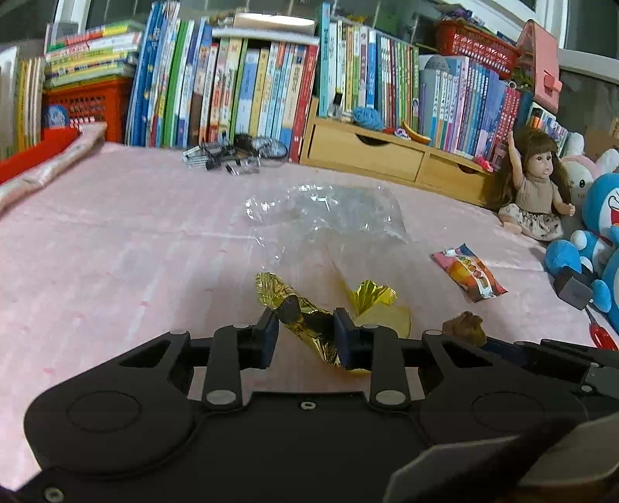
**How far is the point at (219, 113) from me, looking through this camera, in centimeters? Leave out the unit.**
51

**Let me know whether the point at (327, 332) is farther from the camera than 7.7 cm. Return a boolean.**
true

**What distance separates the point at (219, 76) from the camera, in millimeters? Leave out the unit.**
465

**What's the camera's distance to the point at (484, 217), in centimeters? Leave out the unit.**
50

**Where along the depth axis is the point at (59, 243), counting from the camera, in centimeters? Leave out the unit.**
20

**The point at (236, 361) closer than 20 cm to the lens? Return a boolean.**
true

